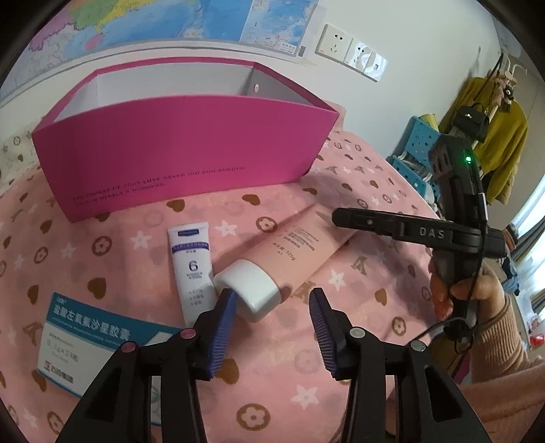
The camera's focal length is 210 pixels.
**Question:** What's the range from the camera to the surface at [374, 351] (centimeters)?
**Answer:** about 6.4 centimeters

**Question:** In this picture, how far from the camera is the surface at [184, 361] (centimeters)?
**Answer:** about 6.1 centimeters

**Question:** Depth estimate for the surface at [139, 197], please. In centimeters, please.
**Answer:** about 16.8 centimeters

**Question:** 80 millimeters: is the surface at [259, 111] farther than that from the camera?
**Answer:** yes

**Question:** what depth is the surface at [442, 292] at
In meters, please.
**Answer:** about 0.152 meters

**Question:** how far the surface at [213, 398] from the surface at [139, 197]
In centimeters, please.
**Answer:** about 18.0 centimeters

